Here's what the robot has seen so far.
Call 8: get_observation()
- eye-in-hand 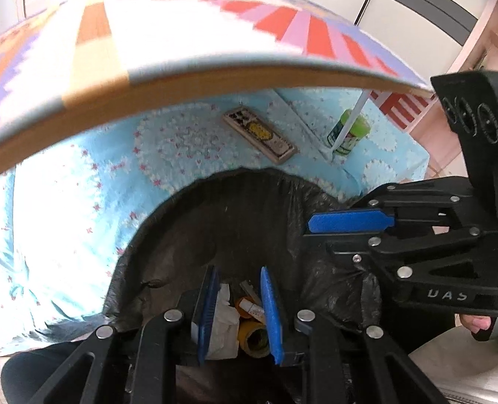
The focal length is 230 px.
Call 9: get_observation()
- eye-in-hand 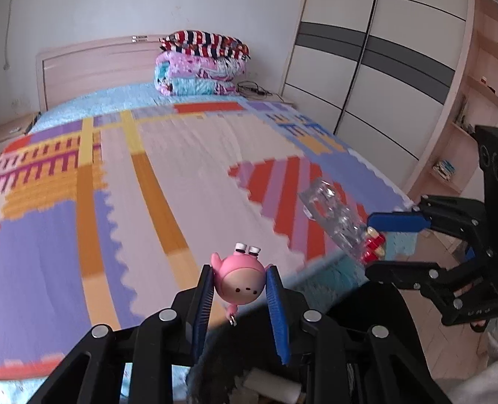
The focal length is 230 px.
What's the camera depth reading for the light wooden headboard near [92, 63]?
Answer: 48.3in
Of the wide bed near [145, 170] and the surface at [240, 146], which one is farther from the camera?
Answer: the surface at [240, 146]
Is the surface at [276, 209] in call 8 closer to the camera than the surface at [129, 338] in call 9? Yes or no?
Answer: no
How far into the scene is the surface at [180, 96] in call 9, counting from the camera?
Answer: 55.8in
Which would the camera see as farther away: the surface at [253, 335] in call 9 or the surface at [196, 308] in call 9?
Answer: the surface at [253, 335] in call 9
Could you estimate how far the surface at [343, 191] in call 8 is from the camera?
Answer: 17.7in
